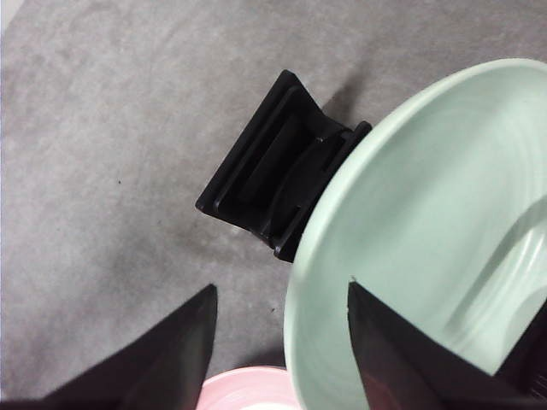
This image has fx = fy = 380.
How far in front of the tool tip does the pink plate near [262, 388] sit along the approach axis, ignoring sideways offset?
121 millimetres
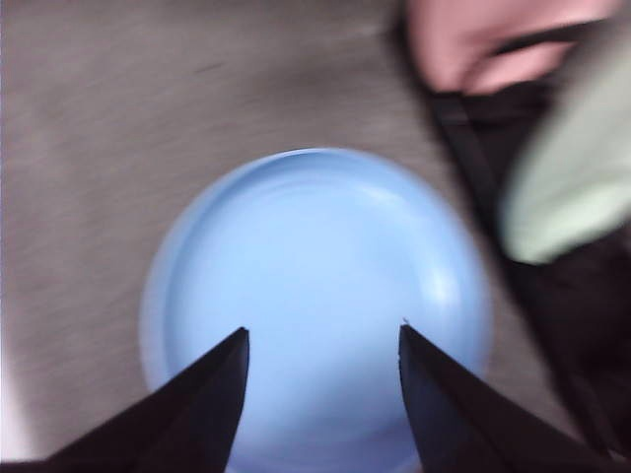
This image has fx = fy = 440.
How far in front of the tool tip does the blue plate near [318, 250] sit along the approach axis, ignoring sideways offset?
161 millimetres
